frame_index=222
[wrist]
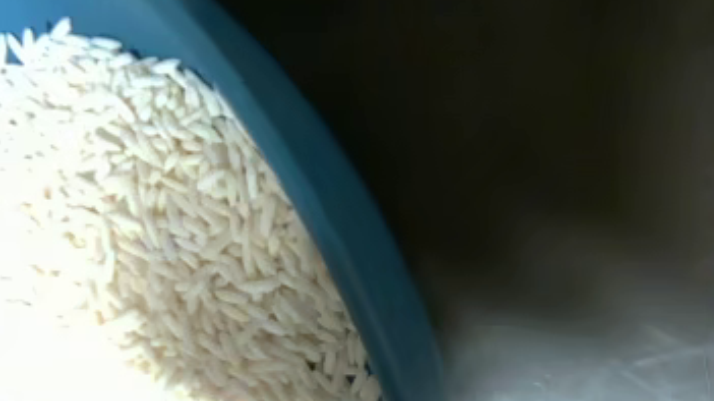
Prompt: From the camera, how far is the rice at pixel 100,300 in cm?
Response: 13.9

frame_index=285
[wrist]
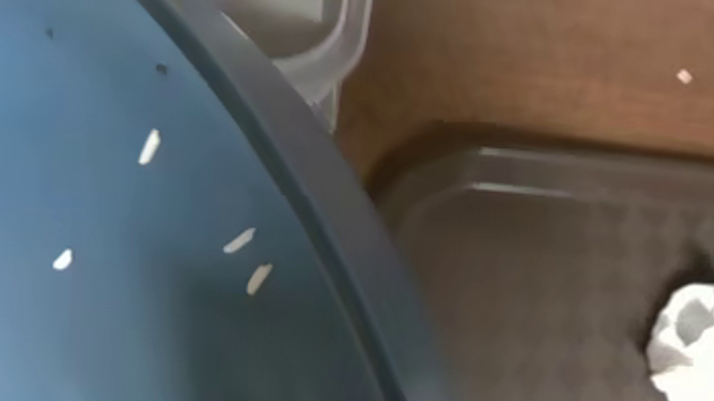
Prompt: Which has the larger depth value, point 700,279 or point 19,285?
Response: point 700,279

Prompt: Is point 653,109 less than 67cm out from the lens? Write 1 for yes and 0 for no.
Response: 1

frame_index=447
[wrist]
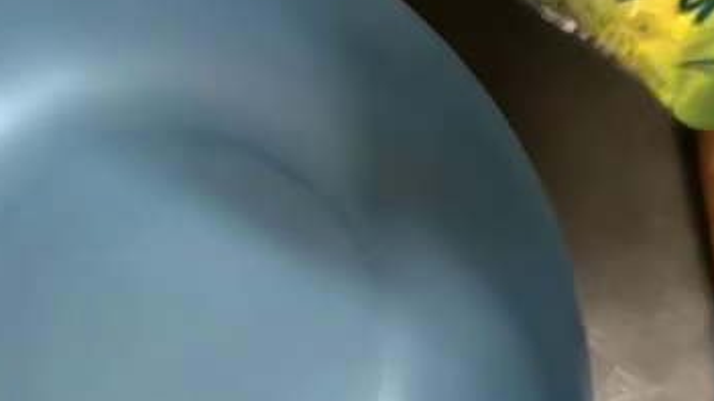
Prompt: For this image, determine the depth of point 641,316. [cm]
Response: 15.7

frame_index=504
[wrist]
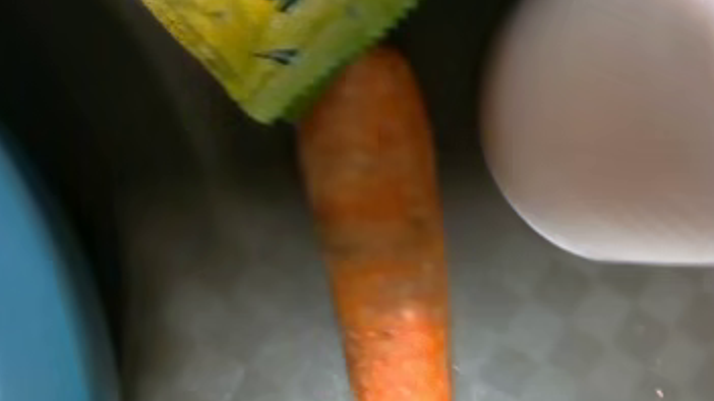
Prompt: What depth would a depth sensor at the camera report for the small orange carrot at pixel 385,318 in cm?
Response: 13.8

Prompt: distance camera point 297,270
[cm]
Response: 16.3

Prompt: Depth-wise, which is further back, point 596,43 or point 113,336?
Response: point 113,336

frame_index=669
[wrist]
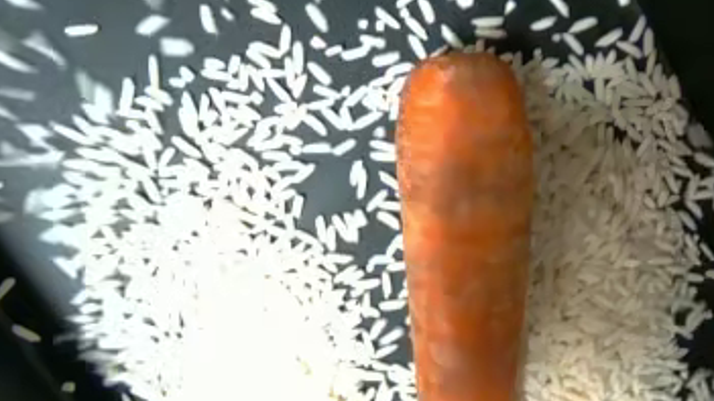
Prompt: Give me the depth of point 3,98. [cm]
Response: 16.0

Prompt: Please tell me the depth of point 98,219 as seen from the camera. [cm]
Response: 16.2

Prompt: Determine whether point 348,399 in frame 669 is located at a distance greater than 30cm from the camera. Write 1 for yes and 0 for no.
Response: 0

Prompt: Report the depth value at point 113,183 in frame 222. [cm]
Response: 13.4

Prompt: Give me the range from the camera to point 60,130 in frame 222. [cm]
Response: 13.8

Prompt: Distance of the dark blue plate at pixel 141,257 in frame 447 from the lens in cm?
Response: 18.1

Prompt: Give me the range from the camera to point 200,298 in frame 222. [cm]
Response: 13.0

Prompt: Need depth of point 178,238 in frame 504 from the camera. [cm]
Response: 16.4

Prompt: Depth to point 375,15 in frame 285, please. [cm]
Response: 29.4

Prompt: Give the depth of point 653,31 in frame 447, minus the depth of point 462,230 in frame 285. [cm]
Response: -12.7

